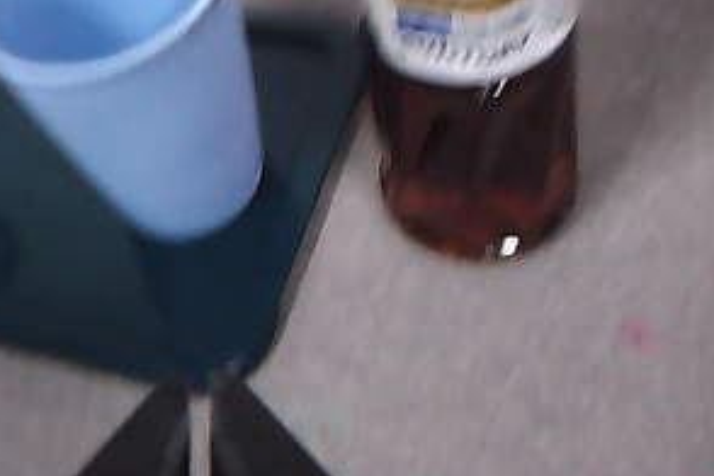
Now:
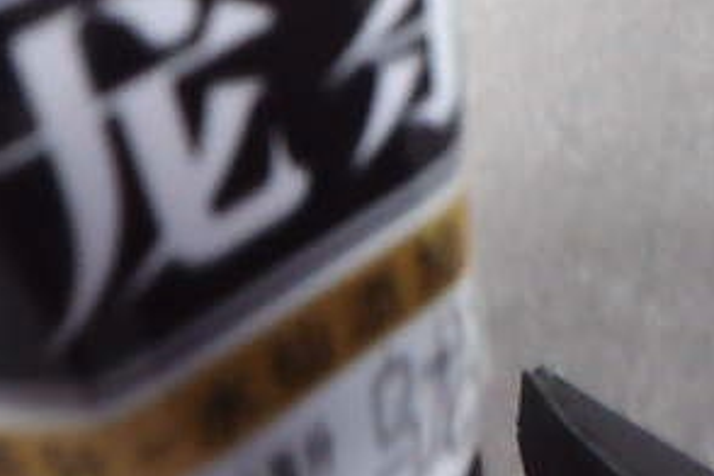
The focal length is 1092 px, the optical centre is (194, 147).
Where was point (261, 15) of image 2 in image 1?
out of view
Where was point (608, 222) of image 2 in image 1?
out of view
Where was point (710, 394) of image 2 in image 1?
[701, 73]
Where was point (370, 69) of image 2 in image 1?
out of view
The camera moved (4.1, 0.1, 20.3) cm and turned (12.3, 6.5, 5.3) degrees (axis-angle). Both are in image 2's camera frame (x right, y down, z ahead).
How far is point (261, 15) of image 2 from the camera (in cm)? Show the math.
Match in image 1: out of view, so can't triangulate
Depth ≈ 5.8 cm
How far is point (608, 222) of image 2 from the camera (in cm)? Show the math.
Match in image 1: out of view, so can't triangulate
Depth ≈ 22.5 cm
